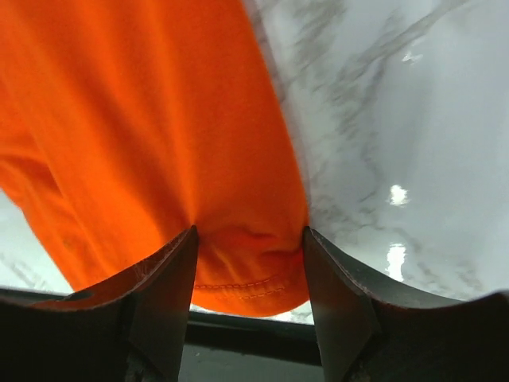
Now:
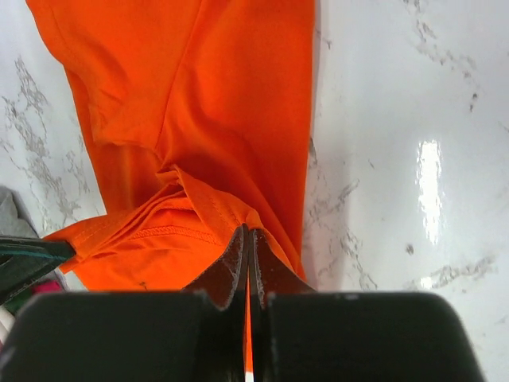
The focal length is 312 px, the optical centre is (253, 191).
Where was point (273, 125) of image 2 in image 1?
out of view
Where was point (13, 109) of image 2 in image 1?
out of view
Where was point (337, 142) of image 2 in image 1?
out of view
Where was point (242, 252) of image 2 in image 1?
on the gripper
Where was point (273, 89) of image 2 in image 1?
out of view
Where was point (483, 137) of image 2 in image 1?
out of view
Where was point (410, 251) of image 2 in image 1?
out of view
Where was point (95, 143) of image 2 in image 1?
out of view
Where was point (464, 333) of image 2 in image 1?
on the gripper
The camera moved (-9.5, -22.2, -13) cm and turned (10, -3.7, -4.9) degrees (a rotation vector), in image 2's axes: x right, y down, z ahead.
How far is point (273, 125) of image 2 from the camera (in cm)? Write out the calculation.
Match in image 1: out of view, so can't triangulate
Depth by eye: about 20.3 cm
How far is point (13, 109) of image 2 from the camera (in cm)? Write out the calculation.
Match in image 1: out of view, so can't triangulate
Depth by eye: about 30.8 cm
